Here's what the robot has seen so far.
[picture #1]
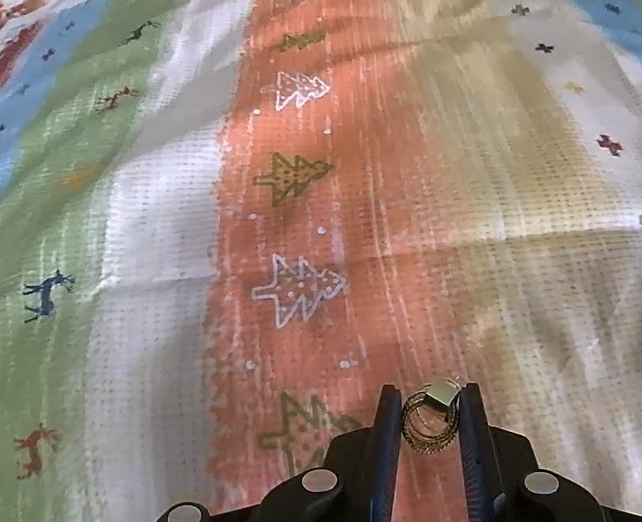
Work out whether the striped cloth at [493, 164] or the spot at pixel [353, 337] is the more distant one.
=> striped cloth at [493, 164]
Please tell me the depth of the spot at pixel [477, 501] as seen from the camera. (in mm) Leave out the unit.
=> 70
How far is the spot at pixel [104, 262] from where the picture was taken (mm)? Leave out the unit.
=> 217
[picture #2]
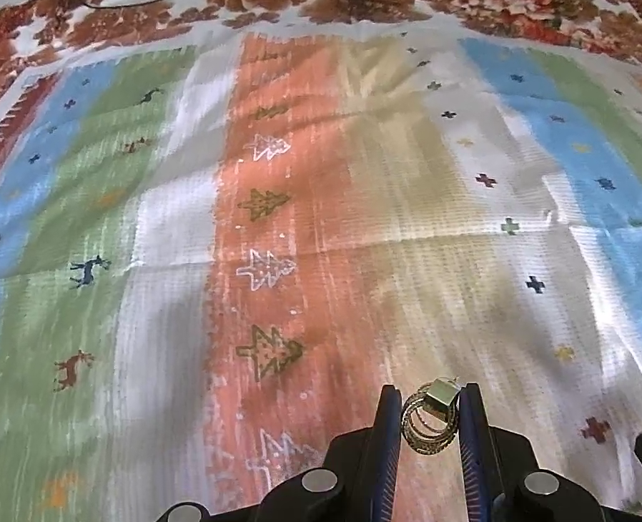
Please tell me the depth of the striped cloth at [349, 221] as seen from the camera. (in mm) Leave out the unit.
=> 341
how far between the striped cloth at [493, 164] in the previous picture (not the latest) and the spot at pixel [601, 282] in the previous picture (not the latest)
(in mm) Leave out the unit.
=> 87
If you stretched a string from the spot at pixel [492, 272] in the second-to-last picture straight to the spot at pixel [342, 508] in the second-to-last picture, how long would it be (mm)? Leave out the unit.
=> 148
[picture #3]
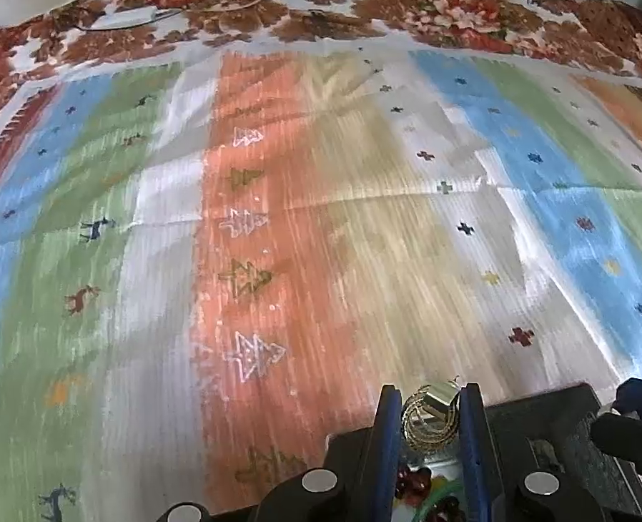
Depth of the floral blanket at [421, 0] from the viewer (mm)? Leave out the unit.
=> 853
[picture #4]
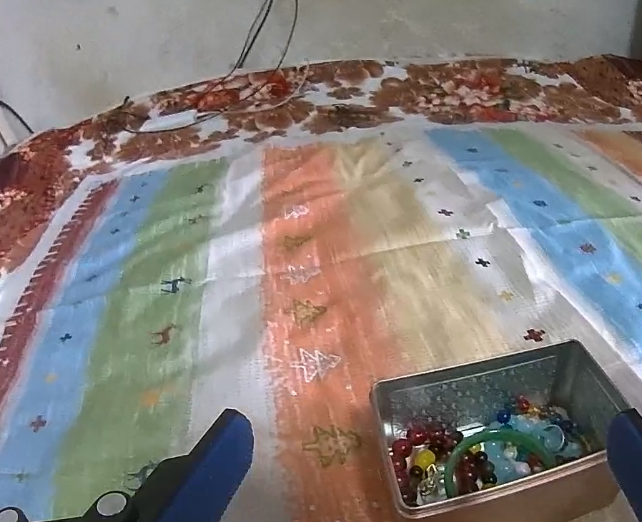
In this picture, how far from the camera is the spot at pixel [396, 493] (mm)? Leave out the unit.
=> 184
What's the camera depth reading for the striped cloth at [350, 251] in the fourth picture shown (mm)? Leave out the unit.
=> 500
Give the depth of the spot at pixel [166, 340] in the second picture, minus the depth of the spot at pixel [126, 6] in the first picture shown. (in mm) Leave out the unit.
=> -111
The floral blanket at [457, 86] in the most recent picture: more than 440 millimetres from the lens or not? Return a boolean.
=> true
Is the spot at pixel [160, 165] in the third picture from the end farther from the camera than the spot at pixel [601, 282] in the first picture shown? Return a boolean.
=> true
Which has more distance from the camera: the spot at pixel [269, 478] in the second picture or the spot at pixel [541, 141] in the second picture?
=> spot at pixel [541, 141] in the second picture
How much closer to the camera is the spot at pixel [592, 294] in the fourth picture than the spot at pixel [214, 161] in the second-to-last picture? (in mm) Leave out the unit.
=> 64
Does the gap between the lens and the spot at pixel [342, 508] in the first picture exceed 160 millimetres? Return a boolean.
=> false
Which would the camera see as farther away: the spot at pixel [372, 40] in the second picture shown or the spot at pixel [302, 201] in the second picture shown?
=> spot at pixel [372, 40] in the second picture shown
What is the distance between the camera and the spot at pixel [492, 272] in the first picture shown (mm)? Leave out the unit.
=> 192
